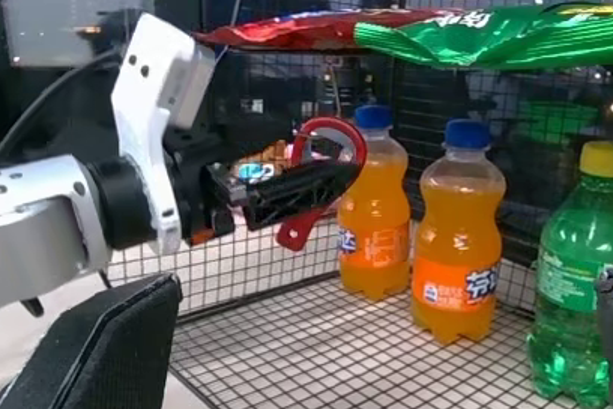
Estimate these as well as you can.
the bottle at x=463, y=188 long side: 159 millimeters
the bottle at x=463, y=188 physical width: 56 millimeters
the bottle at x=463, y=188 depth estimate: 396 millimeters
